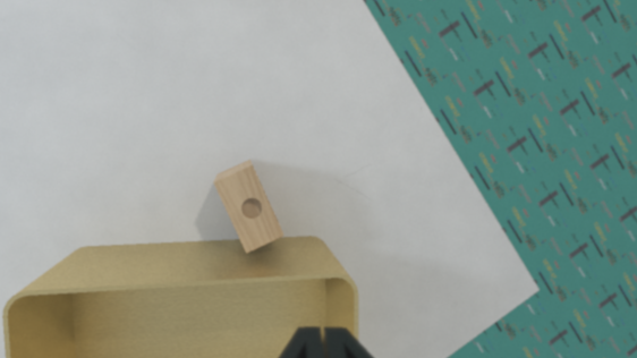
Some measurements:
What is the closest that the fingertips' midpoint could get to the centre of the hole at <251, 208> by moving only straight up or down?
About 0.018 meters
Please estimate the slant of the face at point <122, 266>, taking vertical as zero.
About 0°
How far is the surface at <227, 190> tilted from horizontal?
About 0°
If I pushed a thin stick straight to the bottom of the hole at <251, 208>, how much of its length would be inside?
About 0.007 meters
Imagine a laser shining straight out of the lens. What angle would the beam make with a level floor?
About 77°
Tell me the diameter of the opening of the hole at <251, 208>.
About 0.016 meters
